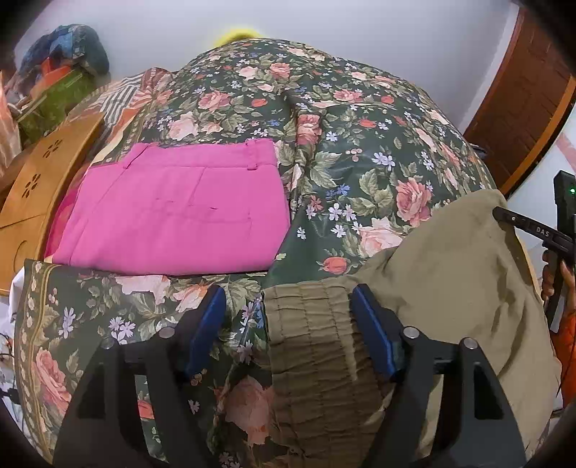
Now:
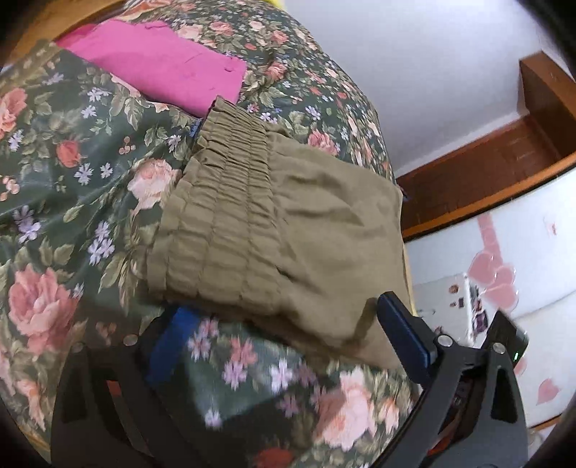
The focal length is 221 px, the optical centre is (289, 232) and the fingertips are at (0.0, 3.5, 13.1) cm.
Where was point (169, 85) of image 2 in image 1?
[190, 254]
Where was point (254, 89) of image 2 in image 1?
[300, 178]
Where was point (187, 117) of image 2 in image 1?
[242, 292]
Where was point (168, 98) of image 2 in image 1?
[202, 273]
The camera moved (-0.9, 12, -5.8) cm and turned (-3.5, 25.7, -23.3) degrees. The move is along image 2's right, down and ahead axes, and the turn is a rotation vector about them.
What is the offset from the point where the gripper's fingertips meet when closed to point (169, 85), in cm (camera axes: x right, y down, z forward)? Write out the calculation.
Match in image 1: (190, 254)
Lens distortion: too large to triangulate
Depth ~ 17.2 cm
Right of the camera ~ -12.8 cm
Down from the camera ~ -15.8 cm
Offset = (right, down, depth) - fingertips = (-12.8, -15.8, 17.2) - (0.0, 3.5, 13.1) = (-12.8, -19.3, 4.1) cm
Between the fingers? no
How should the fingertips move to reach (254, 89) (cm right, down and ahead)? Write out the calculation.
Match in image 1: (300, 178)
Lens distortion: too large to triangulate
Depth ~ 25.8 cm
Right of the camera ~ -4.8 cm
Down from the camera ~ -19.8 cm
Offset = (right, down, depth) - fingertips = (-4.8, -19.8, 25.8) - (0.0, 3.5, 13.1) = (-4.8, -23.3, 12.7) cm
Between the fingers? no
